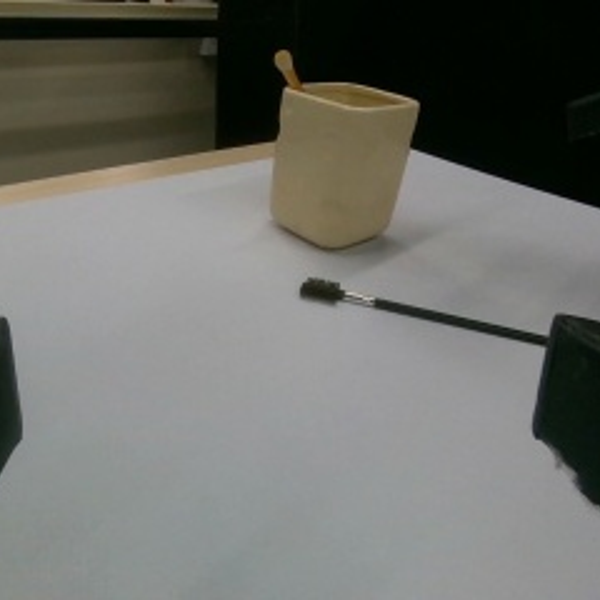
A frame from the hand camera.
The breadth of the cream square ceramic cup is about 9.9 centimetres.
